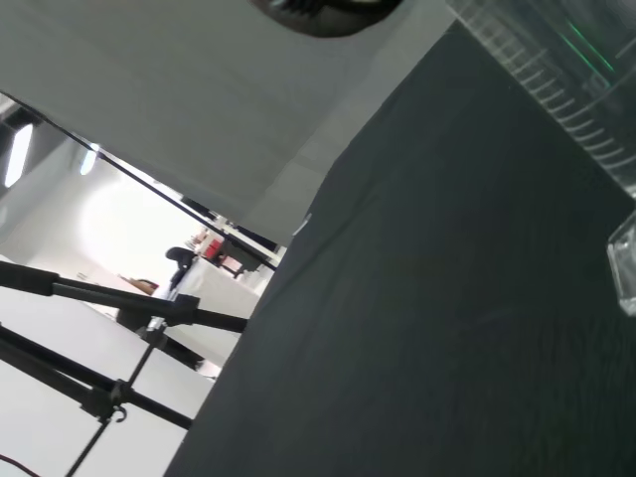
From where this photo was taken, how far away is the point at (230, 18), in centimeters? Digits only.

124.4

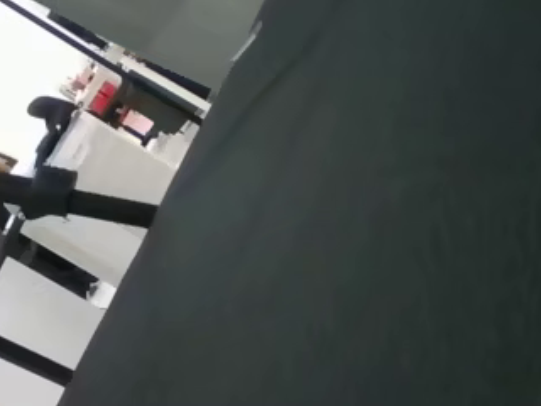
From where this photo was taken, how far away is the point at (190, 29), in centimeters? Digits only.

178.8

